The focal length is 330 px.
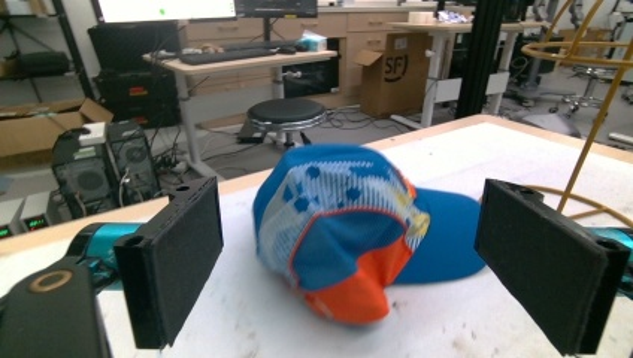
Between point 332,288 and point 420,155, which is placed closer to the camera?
point 332,288

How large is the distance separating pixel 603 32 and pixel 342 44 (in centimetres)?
395.2

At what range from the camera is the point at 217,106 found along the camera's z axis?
1814 mm

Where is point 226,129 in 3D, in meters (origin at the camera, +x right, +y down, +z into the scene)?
(-0.712, -0.393, 2.546)

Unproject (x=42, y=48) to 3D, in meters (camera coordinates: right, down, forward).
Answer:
(-2.036, -0.970, 2.388)

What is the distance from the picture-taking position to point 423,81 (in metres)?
2.714

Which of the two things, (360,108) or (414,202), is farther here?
(360,108)

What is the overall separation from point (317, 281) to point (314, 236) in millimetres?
32

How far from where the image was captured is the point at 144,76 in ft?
7.950

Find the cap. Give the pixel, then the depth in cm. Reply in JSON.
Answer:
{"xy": [351, 230], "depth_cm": 24.2}

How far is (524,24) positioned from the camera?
2324 millimetres

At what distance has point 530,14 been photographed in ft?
10.381

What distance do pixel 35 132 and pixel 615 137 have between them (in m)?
3.804

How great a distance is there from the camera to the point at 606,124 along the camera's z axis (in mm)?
2573

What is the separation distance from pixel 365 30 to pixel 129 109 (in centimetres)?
204.6

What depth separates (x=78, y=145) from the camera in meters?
1.316

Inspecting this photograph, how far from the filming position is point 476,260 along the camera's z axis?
0.966 ft

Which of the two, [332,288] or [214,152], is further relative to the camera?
[214,152]
